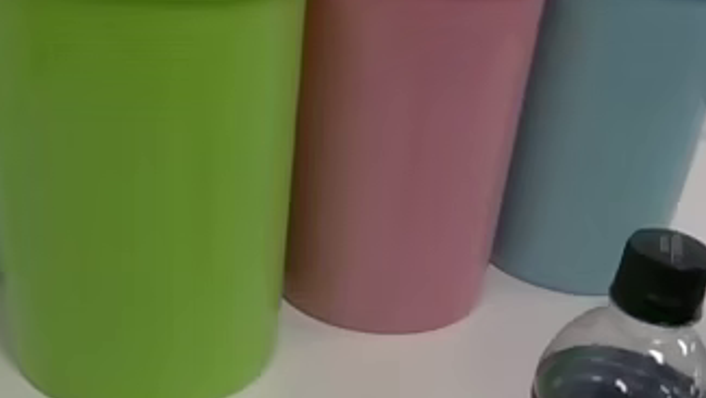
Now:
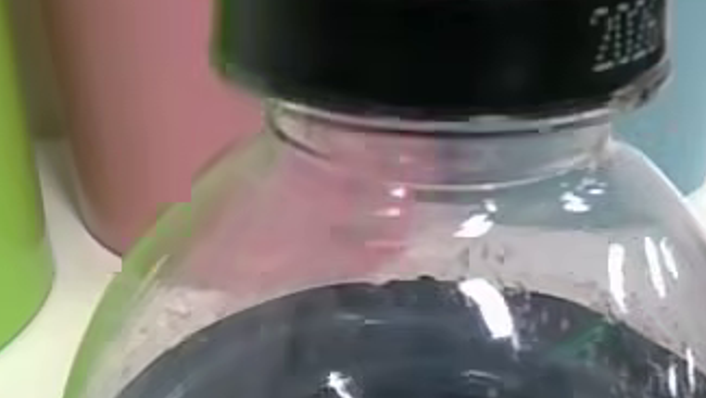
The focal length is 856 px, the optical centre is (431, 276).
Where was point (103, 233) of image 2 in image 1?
[299, 301]
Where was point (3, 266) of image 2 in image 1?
[273, 321]
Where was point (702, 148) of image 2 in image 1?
hidden
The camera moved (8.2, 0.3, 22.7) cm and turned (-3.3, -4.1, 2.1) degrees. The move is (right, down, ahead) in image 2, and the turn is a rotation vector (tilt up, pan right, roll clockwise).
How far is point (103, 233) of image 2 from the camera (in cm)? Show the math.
In image 1: (299, 301)
Lens distortion: small
Corrected for the turn = (299, 301) rotated by (3.3, 4.1, -2.1) degrees = (361, 255)
Shift in x = 361 - 103 = 258 px
Pixels from centre = 361 - 431 = -70 px
Depth = (focal length * move right - pixels from centre * move ahead) / shift = (856 * 8.2 - (-70) * 22.7) / 258 = (7019.2 - (-1589)) / 258 = 8608.2 / 258 = 33.4 cm
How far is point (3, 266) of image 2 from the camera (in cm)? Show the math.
In image 1: (273, 321)
Lens distortion: small
Corrected for the turn = (273, 321) rotated by (3.3, 4.1, -2.1) degrees = (337, 276)
Shift in x = 337 - 3 = 334 px
Pixels from centre = 337 - 431 = -94 px
Depth = (focal length * move right - pixels from centre * move ahead) / shift = (856 * 8.2 - (-94) * 22.7) / 334 = (7019.2 - (-2133.8)) / 334 = 9153 / 334 = 27.4 cm
